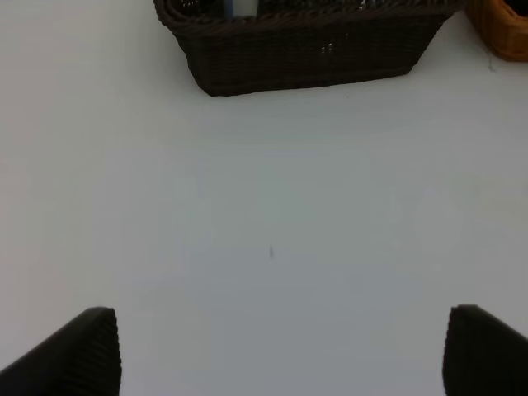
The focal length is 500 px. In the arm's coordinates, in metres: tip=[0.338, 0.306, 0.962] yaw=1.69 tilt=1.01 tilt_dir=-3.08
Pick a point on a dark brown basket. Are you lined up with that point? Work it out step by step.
Dark brown basket: pixel (299, 44)
Spot straight below the gripper: below the image
Gap right in the image ≈ 0.046 m
Gap up in the image ≈ 0.352 m
Image right, in the arm's axes = (cos(yaw), sin(yaw)) = (cos(1.69), sin(1.69)) = (-0.119, 0.993)
Image up, in the arm's axes = (-sin(yaw), cos(yaw)) = (-0.993, -0.119)
Move = gap right · image right + gap up · image up = 0.046 · (-0.119, 0.993) + 0.352 · (-0.993, -0.119) = (-0.355, 0.004) m
Goal = tip + move = (0.338, 0.306) + (-0.355, 0.004) = (-0.017, 0.310) m
Length of the move = √((-0.355)² + 0.004²) = 0.355 m
Lined up (within 0.02 m)? 0.355 ≥ 0.02, so no
